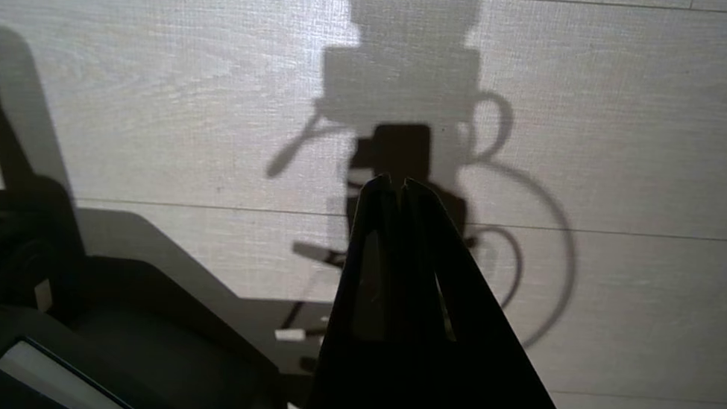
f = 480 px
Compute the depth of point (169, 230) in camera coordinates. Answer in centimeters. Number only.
45.8
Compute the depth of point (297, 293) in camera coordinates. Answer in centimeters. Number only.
48.3
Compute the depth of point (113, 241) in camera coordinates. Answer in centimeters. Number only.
46.4
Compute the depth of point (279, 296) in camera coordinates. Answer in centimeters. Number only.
48.5
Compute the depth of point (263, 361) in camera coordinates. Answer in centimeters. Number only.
52.0
